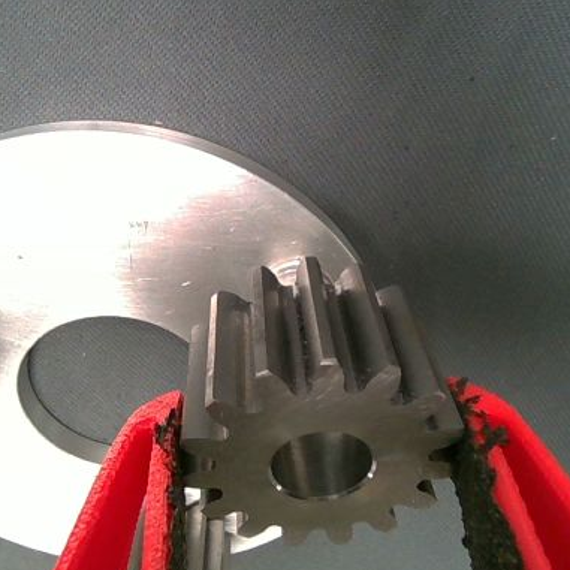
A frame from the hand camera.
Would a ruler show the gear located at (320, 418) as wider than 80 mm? no
